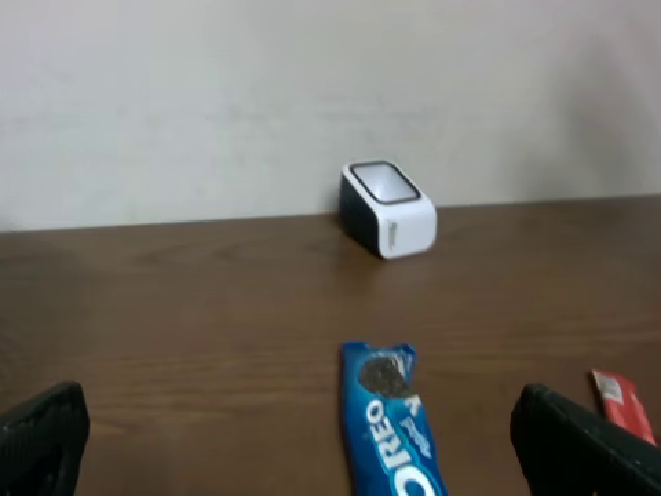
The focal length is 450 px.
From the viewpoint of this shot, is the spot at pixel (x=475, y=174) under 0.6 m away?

No

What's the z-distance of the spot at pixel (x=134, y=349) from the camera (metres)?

About 0.374 m

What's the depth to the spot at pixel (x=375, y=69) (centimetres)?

About 60.4 cm

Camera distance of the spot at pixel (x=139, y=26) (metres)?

About 0.493 m

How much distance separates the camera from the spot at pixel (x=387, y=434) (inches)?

About 11.1 in

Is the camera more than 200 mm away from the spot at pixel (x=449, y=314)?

Yes

